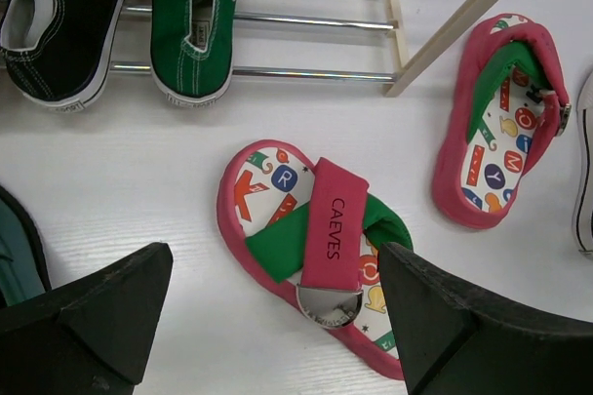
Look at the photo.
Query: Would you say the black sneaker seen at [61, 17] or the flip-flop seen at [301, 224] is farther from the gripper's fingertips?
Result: The black sneaker
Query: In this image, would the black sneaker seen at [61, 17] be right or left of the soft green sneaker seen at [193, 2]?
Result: Left
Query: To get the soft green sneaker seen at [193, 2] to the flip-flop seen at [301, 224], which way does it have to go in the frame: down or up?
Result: Down
